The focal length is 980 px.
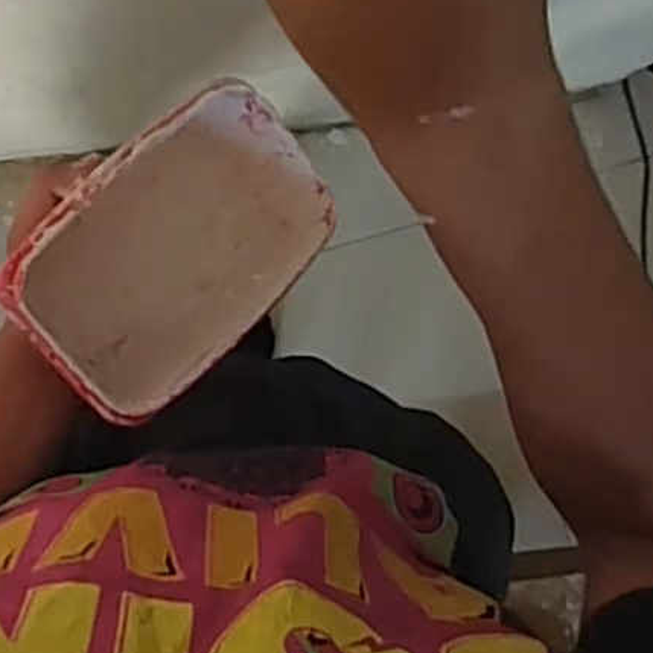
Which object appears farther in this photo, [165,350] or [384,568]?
[165,350]

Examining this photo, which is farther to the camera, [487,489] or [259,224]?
[487,489]

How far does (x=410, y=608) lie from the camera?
0.38 meters

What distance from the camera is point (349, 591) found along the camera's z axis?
37.1 centimetres

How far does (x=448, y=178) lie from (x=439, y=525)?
0.22 meters

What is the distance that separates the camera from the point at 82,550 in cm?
36.5

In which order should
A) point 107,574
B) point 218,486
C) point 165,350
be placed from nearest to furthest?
point 107,574 < point 218,486 < point 165,350

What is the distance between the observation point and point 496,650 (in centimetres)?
35.3

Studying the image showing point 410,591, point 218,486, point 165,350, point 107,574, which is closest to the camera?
point 107,574

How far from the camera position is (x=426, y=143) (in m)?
0.28

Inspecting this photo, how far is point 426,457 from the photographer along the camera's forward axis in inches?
23.49

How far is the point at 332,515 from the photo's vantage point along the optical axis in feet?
1.33

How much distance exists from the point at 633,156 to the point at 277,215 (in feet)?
3.98

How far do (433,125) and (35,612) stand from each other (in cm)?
20.4

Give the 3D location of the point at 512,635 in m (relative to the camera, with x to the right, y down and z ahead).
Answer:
(0.069, 0.115, 0.367)

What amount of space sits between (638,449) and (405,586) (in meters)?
0.11

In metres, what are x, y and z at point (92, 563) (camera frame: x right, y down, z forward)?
(-0.086, 0.087, 0.357)

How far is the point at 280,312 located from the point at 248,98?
1.07 metres

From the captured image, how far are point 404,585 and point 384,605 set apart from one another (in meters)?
0.03

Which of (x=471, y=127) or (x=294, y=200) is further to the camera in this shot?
(x=294, y=200)

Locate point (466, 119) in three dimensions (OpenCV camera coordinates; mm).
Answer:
(39, -58, 276)

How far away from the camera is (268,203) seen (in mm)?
529

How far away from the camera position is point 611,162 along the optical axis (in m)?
1.61
